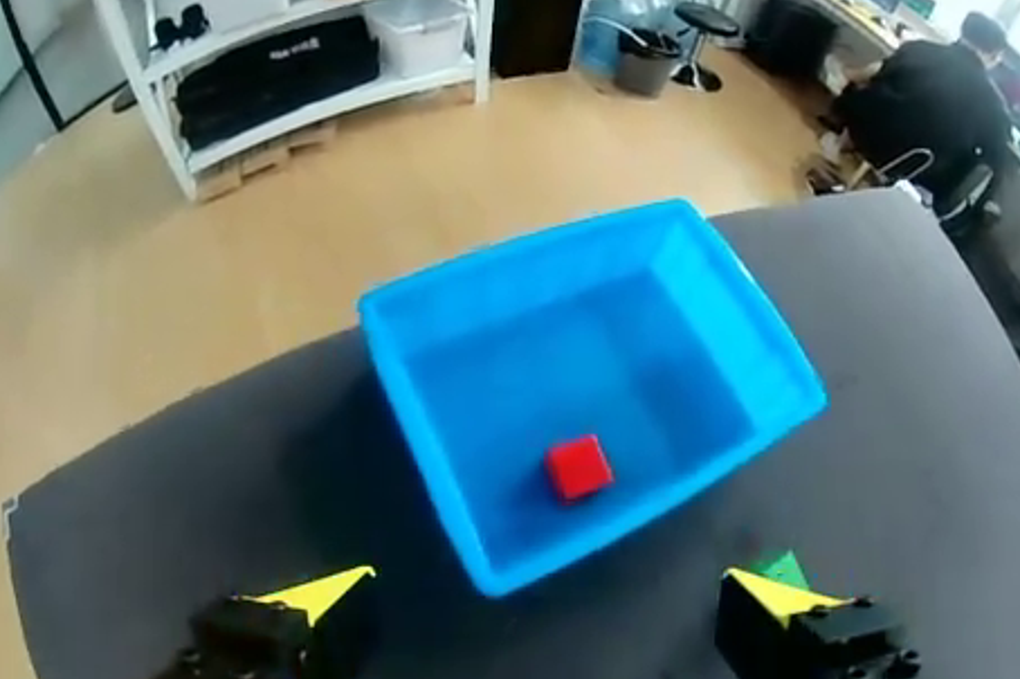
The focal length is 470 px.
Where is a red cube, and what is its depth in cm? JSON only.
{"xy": [578, 464], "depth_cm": 25.5}
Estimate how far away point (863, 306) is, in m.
0.38
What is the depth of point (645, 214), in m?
0.28
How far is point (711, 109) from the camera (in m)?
1.69
